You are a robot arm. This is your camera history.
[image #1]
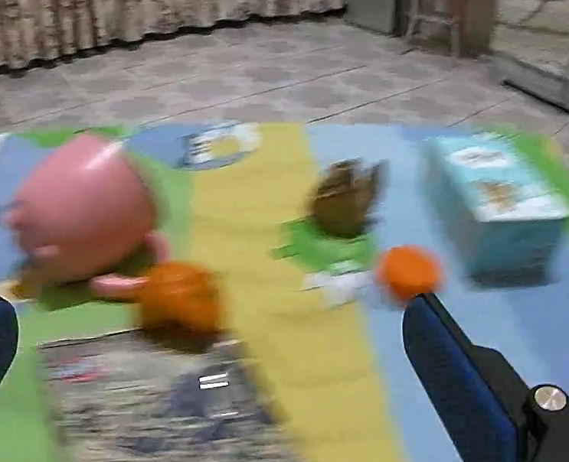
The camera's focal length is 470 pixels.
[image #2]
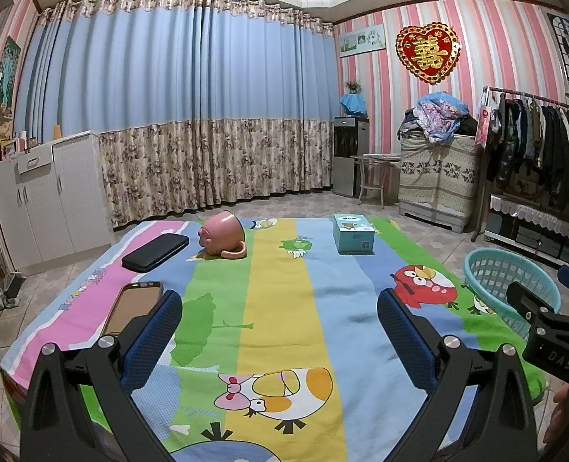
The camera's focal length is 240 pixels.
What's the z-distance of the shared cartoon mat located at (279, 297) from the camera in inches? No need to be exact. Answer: Close to 13 in.
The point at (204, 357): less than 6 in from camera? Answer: No.
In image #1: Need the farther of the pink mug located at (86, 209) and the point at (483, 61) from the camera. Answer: The point at (483, 61).
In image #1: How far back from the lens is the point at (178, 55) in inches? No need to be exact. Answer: I'd estimate 82 in.
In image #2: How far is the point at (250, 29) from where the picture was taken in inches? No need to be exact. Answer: I'd say 79 in.
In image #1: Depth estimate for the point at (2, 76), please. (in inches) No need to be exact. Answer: The point at (2, 76) sits about 74 in away.
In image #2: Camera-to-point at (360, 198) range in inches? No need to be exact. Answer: Depth: 106 in.
